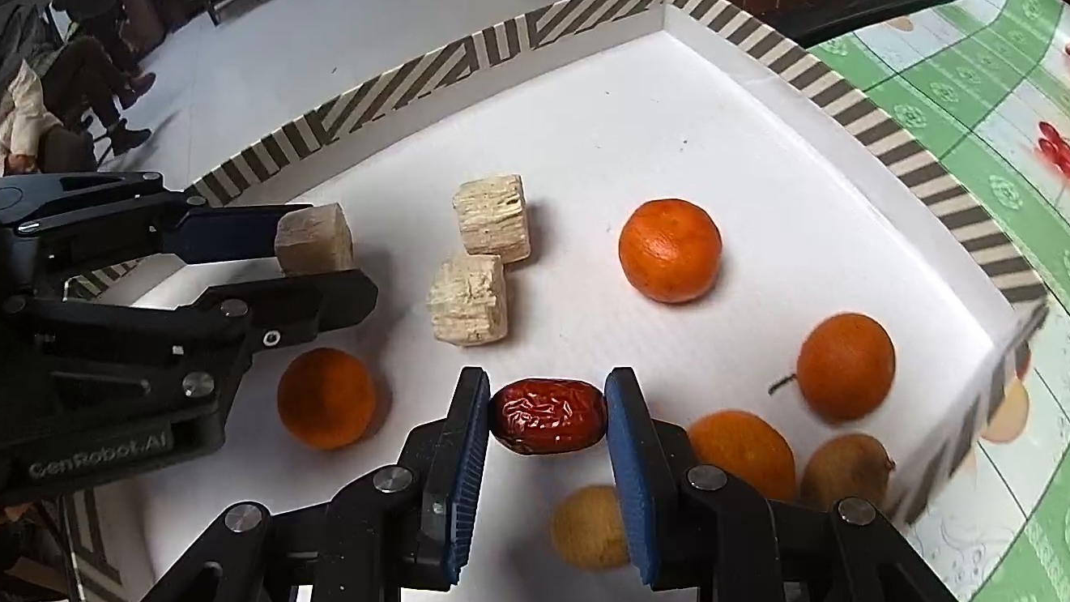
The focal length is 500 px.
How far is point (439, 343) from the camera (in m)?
0.158
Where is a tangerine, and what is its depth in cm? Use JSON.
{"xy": [671, 242], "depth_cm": 14.0}
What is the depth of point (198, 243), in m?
0.133
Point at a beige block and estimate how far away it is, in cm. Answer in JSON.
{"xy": [468, 290], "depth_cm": 13.9}
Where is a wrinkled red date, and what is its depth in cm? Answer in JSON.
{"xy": [535, 415], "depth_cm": 11.1}
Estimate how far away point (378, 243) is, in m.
0.182
